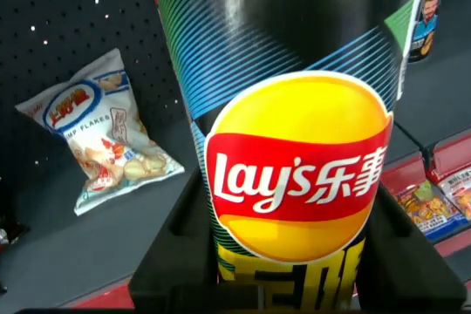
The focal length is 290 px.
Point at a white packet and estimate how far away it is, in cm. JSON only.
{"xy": [85, 108], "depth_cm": 40.9}
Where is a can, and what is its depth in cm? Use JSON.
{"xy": [290, 64], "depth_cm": 4.4}
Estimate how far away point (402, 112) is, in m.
0.405
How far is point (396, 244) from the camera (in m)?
0.072
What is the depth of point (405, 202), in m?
0.716
